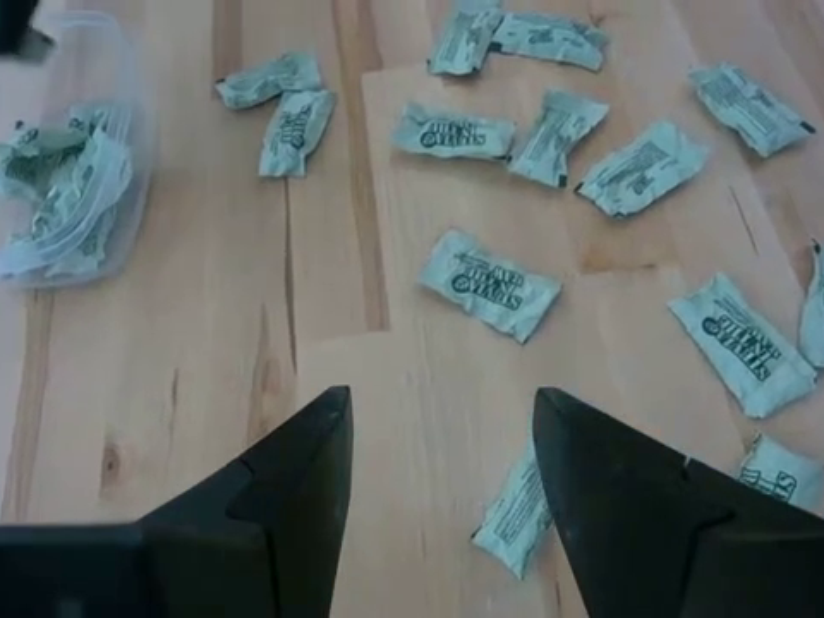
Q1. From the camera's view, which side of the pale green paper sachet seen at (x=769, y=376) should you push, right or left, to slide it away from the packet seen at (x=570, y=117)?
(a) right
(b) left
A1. b

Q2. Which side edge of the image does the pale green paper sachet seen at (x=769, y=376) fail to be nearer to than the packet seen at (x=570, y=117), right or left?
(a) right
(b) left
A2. b

